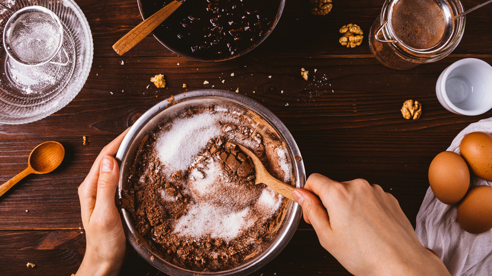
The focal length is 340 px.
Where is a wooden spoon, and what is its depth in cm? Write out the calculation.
Position in the image: (267, 176)
Endpoints: (233, 143), (294, 201)
Apparent size = √((294 - 233)² + (201 - 143)²) = 84 px
Actual size ≈ 8.9 cm
Distance = focal length × actual size / apparent size = 340 × 8.9 / 84 = 36.0 cm
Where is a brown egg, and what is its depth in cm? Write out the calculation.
Position in the image: (449, 177)
Endpoints: (446, 151), (452, 203)
Apparent size = √((452 - 446)² + (203 - 151)²) = 52 px
Actual size ≈ 5.7 cm
Distance = focal length × actual size / apparent size = 340 × 5.7 / 52 = 37.3 cm
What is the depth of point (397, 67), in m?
0.413
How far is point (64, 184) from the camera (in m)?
0.413
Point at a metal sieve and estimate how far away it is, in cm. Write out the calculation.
Position in the image: (33, 36)
Endpoints: (7, 21), (67, 55)
Apparent size = √((67 - 7)² + (55 - 21)²) = 69 px
Actual size ≈ 8.1 cm
Distance = focal length × actual size / apparent size = 340 × 8.1 / 69 = 39.9 cm
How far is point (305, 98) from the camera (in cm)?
41.4
